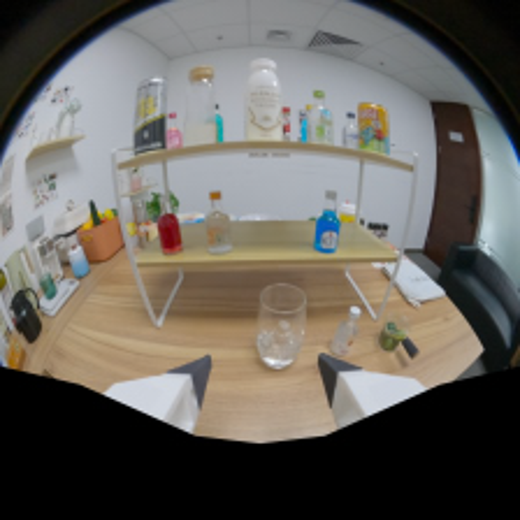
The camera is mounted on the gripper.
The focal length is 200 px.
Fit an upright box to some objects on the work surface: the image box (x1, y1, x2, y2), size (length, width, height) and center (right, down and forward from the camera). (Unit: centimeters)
1. clear drinking glass: [258, 283, 306, 369], [6.7, 6.3, 13.5], [3.1, 11.1, 28.8] cm

